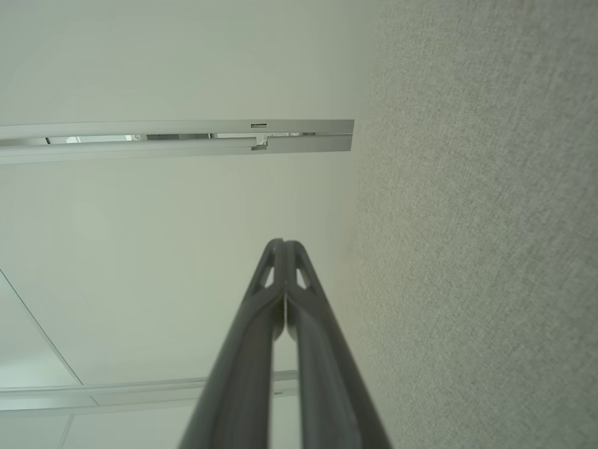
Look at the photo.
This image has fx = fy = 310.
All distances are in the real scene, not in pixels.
Pixel <439, 344> lies at a distance from pixel <124, 264> of about 83.0 cm.
Pixel <113, 135> sits 64.1 cm from the camera.
By my estimate, pixel <55, 247> is 74.6 cm from the camera.
Of pixel <121, 263> and pixel <439, 344>, the one in front from the camera's view is pixel <439, 344>.
